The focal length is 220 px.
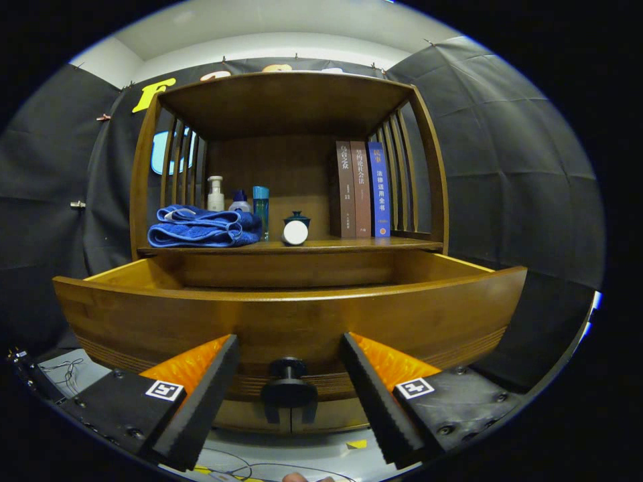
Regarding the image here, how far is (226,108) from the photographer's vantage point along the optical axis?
389 mm

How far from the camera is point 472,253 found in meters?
0.74

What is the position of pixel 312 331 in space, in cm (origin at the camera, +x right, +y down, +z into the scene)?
(-0.5, 7.0, 13.8)

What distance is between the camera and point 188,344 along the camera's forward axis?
4.90 inches

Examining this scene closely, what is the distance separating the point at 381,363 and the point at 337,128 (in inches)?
26.15

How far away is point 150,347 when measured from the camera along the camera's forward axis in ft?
0.39

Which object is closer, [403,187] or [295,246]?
[295,246]

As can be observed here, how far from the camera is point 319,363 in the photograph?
0.462ft

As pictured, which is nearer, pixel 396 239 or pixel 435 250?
pixel 435 250

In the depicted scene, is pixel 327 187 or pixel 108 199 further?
pixel 108 199

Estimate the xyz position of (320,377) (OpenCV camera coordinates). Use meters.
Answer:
(0.004, 0.122, 0.141)

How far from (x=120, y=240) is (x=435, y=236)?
1.28m

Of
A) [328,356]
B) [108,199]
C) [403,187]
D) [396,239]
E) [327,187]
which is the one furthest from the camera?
[108,199]

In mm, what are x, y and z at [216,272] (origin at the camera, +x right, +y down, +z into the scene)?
(-198, 69, 377)

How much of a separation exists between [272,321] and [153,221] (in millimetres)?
1008

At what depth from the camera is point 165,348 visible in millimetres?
121

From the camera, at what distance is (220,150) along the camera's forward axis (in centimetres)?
58.3

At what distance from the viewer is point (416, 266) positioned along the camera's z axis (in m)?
0.35

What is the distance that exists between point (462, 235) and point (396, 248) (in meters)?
0.68

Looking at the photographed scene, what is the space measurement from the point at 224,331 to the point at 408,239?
0.36 metres

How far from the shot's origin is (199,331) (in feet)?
0.41

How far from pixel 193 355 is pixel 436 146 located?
1.480ft

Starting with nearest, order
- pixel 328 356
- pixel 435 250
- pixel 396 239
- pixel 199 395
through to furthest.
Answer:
pixel 199 395 < pixel 328 356 < pixel 435 250 < pixel 396 239
